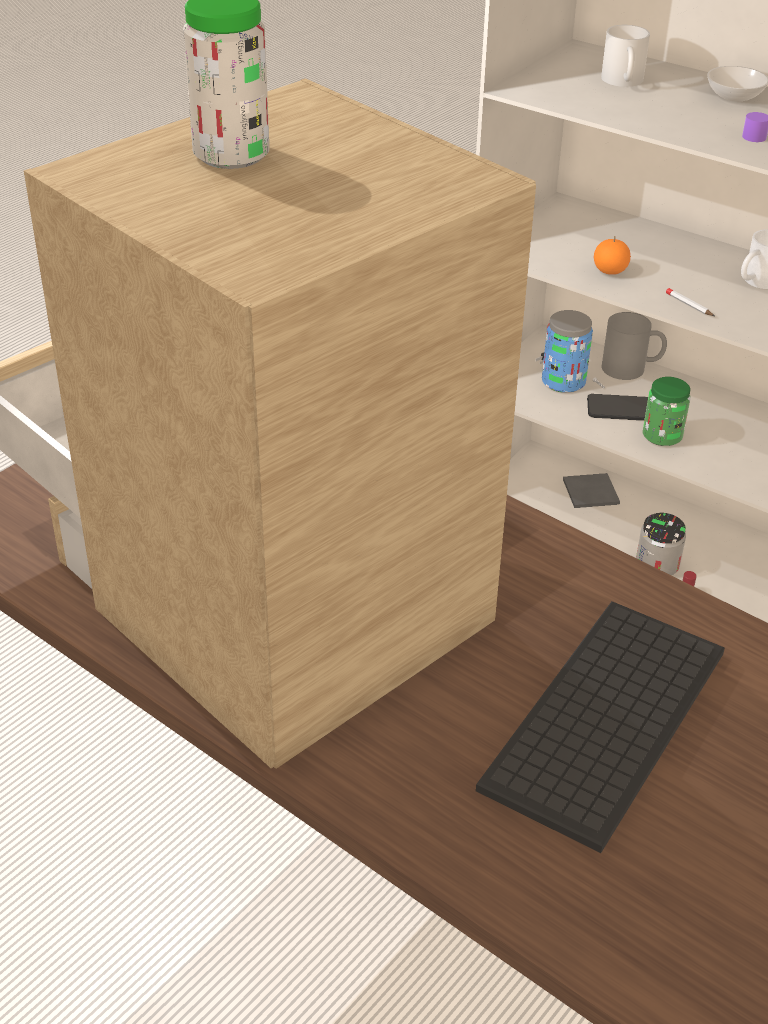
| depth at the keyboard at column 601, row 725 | 131.3 cm |
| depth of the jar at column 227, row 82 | 108.9 cm |
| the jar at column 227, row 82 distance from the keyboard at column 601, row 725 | 69.0 cm |
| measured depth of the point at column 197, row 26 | 106.9 cm |
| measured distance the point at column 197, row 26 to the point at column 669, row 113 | 131.9 cm |
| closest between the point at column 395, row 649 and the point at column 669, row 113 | the point at column 395, row 649 |
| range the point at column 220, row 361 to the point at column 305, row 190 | 18.6 cm |
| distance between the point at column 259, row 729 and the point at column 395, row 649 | 16.1 cm |
